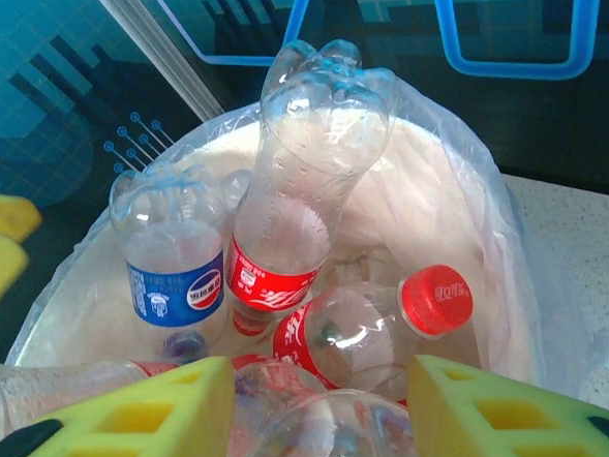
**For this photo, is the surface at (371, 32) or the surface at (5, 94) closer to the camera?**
The surface at (371, 32).

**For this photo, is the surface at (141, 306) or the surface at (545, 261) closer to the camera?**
The surface at (141, 306).

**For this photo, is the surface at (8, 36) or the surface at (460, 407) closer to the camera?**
The surface at (460, 407).

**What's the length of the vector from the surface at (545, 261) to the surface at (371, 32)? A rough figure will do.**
312 millimetres.

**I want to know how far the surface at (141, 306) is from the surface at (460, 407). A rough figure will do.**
218 millimetres.

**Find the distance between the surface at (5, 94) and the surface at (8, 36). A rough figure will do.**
83 millimetres.

